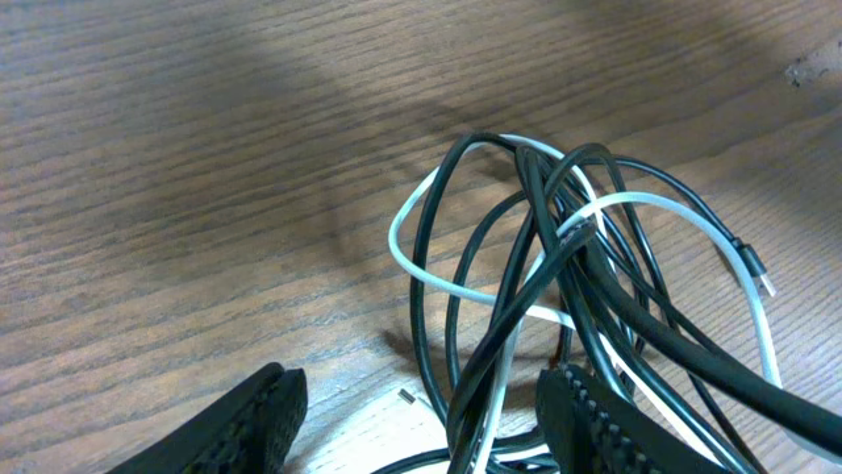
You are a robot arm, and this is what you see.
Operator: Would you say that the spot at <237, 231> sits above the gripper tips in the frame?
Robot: Yes
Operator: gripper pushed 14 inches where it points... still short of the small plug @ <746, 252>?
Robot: No
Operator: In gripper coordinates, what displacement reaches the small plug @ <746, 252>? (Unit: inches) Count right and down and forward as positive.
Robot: [+7.4, +1.8, +5.9]
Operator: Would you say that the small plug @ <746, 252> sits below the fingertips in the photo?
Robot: No
